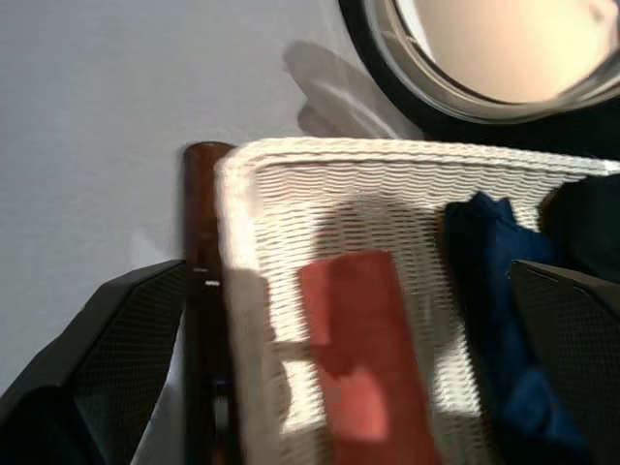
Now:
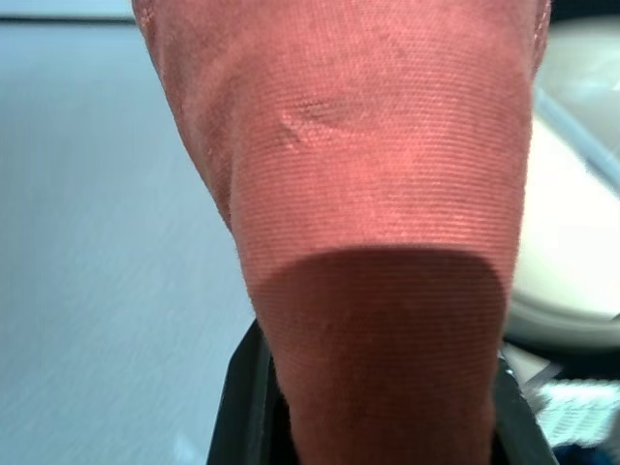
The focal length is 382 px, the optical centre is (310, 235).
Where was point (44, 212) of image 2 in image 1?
out of view
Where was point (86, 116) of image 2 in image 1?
out of view
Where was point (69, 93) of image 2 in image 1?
out of view
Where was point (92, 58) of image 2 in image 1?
out of view
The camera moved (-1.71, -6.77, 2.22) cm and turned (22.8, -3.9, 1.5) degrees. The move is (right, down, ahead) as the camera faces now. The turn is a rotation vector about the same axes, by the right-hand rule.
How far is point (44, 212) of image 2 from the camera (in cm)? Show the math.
Same point in image 1: out of view, so can't triangulate
Depth by eye ≈ 84.6 cm
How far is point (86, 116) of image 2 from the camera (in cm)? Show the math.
Same point in image 1: out of view, so can't triangulate
Depth by eye ≈ 106.3 cm
